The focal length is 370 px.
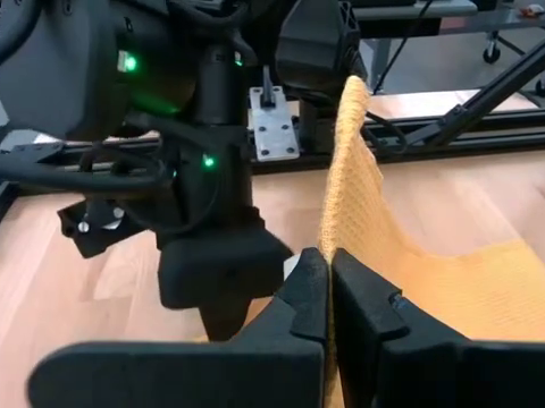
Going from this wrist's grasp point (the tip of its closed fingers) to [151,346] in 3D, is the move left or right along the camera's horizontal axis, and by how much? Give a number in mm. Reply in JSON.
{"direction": "left", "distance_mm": 29}

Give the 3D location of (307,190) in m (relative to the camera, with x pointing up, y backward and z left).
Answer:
(0.015, -0.428, -0.041)

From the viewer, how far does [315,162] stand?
0.452 m

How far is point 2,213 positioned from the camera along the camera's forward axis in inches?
16.56

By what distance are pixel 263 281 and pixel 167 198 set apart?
60 mm

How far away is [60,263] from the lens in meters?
0.368

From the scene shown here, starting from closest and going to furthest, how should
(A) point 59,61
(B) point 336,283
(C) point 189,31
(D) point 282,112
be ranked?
1. (B) point 336,283
2. (A) point 59,61
3. (C) point 189,31
4. (D) point 282,112

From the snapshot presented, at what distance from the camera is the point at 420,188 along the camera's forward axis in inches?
16.54

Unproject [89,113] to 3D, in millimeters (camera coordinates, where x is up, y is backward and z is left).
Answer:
(34, -145, 70)

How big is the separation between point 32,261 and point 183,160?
0.282 meters

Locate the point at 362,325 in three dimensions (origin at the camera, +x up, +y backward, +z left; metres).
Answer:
(-0.023, -0.069, -0.017)

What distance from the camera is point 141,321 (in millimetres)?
312

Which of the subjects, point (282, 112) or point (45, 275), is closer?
point (45, 275)

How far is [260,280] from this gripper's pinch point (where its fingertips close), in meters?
0.066

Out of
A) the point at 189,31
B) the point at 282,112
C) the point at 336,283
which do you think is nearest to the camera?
the point at 336,283

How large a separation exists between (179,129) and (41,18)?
0.215ft

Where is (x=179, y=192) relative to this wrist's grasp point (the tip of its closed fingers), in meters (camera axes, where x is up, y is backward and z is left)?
(0.026, -0.072, 0.061)

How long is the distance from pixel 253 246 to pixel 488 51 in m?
2.811

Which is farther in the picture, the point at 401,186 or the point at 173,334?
the point at 401,186

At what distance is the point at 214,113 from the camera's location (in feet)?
0.614

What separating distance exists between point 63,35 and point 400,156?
395 mm

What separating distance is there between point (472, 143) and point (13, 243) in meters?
0.540

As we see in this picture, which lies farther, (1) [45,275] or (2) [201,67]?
(1) [45,275]

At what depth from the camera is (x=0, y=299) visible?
339 mm

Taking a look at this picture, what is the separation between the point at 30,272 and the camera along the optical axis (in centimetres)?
36.1

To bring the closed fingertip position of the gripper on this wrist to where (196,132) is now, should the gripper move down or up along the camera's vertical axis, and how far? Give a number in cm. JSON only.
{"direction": "up", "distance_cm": 5.6}

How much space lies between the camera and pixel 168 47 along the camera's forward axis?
0.164 m
